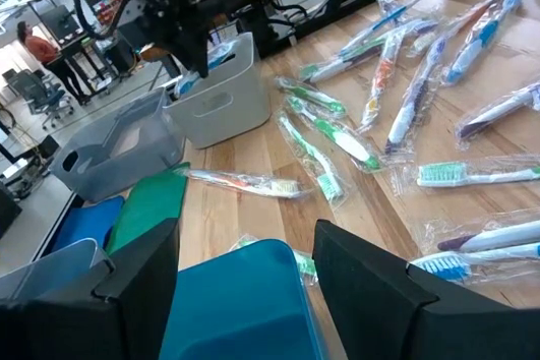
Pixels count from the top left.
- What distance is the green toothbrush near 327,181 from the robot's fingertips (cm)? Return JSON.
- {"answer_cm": 22.1}
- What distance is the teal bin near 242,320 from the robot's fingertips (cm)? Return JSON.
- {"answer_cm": 14.7}
